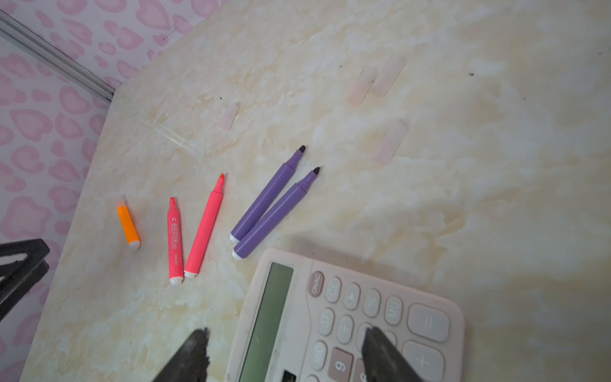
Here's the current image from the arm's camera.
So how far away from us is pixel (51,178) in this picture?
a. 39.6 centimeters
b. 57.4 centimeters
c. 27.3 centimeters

b

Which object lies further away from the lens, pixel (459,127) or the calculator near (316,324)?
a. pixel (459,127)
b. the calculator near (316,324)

a

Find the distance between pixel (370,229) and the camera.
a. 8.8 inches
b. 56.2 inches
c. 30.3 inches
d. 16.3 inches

a

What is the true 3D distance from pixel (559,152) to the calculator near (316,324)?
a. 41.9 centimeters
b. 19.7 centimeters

b

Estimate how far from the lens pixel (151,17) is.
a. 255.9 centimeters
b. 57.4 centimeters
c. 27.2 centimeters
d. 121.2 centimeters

b

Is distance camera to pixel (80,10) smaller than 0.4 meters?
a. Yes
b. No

b

